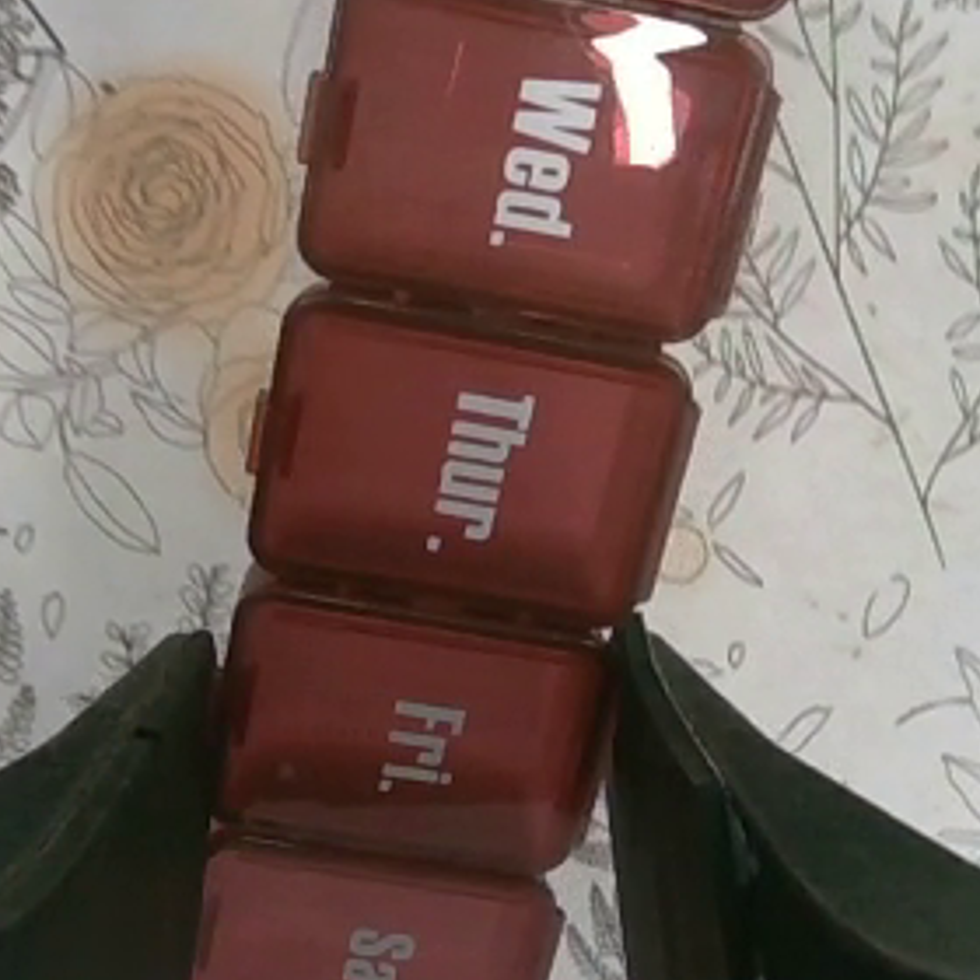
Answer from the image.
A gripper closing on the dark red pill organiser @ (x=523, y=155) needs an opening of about 26 millimetres.
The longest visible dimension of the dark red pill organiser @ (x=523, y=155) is 40 millimetres.
